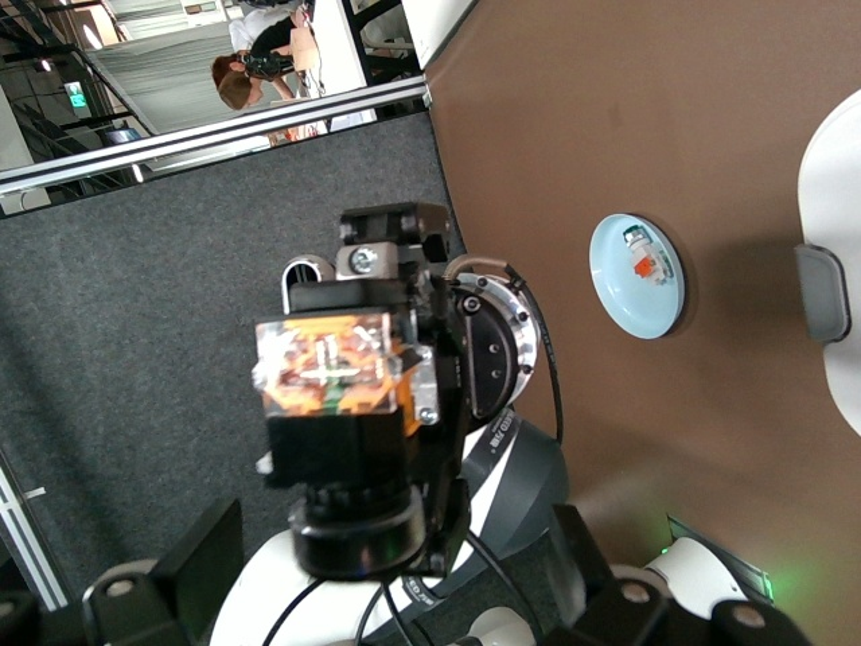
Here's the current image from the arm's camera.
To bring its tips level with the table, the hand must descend eighteen inches.
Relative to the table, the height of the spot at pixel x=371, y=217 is seventeen inches.
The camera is nineteen inches above the table.
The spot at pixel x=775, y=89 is zero inches above the table.
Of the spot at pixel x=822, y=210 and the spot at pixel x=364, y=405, the spot at pixel x=364, y=405 is higher.
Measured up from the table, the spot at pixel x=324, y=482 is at nineteen inches.
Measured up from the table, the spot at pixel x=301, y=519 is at nineteen inches.
